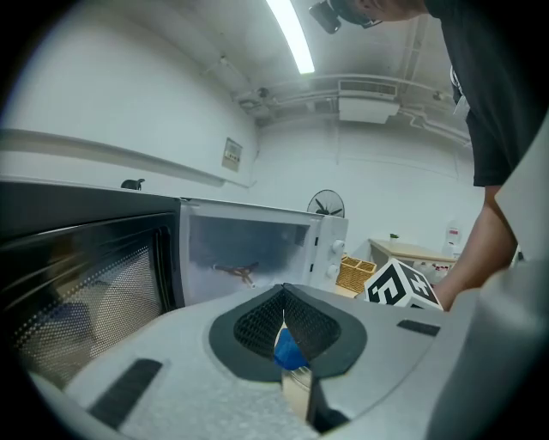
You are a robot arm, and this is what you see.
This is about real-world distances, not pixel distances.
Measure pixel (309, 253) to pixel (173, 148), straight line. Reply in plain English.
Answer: Pixel (309, 253) and pixel (173, 148) sit about 199 cm from each other.
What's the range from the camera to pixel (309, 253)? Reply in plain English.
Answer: From the lens, pixel (309, 253) is about 35 cm away.
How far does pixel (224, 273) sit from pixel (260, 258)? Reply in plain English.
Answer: Pixel (260, 258) and pixel (224, 273) sit about 15 cm from each other.
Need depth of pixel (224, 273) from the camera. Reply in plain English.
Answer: Pixel (224, 273) appears at a camera distance of 38 cm.
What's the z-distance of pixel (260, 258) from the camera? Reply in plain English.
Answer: Pixel (260, 258) has a depth from the camera of 49 cm.
